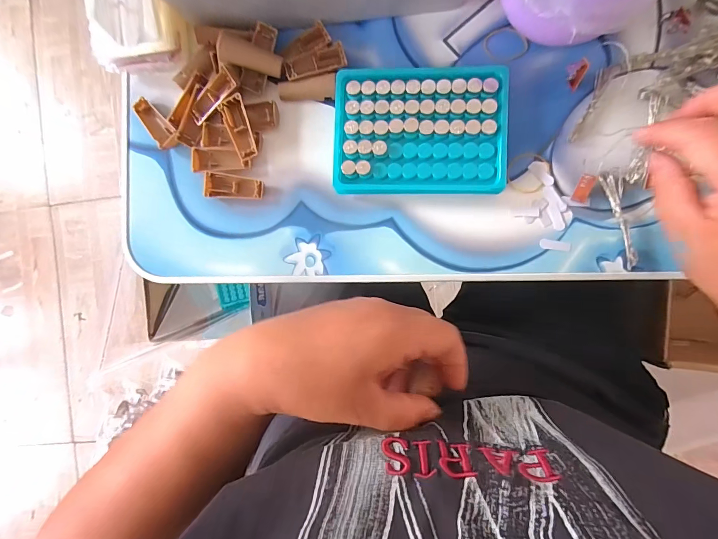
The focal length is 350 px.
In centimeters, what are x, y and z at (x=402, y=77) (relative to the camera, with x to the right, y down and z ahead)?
(3.4, -14.8, 27.4)

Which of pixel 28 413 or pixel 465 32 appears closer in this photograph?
pixel 465 32

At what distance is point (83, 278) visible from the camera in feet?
3.03

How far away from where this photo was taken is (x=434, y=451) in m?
0.18

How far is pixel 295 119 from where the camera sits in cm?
30.4

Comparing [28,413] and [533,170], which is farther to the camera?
[28,413]

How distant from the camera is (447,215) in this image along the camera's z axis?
0.29 m

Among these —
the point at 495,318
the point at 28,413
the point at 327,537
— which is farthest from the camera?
the point at 28,413

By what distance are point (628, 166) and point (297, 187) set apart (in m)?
0.26

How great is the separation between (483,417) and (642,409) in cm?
19.0

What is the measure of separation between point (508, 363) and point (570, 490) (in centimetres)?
16.3

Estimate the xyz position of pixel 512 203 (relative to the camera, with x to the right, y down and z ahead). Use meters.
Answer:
(0.122, -0.053, 0.283)

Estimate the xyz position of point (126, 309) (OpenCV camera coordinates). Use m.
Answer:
(-0.578, 0.100, 0.880)

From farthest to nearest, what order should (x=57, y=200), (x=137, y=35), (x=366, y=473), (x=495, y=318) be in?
(x=57, y=200), (x=495, y=318), (x=137, y=35), (x=366, y=473)

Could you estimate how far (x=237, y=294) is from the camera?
0.80 meters

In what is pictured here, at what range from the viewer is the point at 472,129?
269mm

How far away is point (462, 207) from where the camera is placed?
0.29m

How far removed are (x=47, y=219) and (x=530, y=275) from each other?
117.9 centimetres

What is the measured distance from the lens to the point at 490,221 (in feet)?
0.93

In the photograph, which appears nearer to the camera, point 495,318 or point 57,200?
point 495,318

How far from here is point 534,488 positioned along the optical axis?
0.535 ft

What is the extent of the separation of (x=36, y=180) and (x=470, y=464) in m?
1.24

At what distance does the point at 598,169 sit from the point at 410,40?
18.2cm
